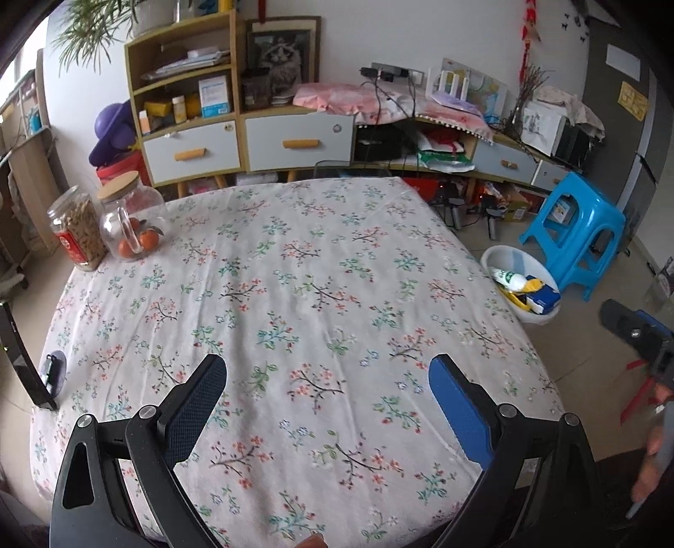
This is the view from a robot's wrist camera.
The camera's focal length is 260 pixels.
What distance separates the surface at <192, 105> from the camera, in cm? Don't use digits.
sixty-eight centimetres
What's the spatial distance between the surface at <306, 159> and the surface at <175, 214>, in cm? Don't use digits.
fifty-seven centimetres
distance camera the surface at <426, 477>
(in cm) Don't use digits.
eighteen centimetres
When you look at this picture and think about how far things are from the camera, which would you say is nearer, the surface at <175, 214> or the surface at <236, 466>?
the surface at <236, 466>
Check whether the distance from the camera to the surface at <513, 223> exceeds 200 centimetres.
no
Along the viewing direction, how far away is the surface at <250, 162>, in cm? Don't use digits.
eighty-four centimetres
